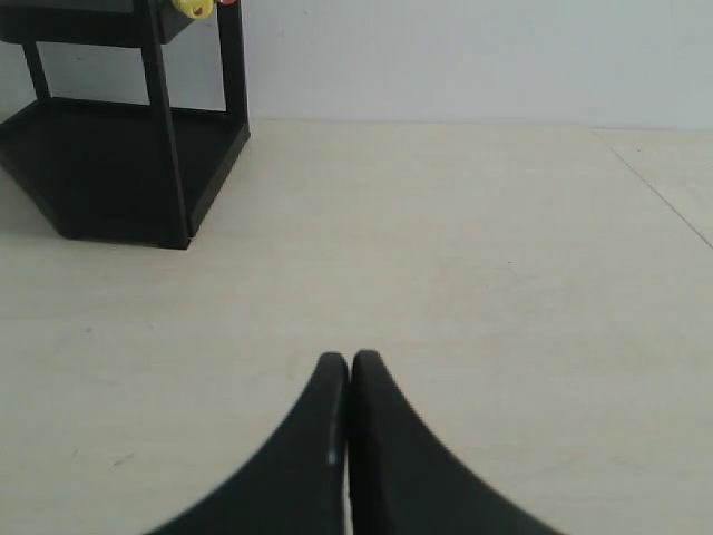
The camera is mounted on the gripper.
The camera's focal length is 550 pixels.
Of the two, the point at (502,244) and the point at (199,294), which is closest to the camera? the point at (199,294)
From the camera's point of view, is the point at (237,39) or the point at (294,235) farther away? the point at (237,39)
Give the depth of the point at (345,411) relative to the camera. 9.2 centimeters
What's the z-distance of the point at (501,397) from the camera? 34.6 centimeters
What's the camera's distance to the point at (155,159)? 56.0 centimeters
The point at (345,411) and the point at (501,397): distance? 27.9 centimeters
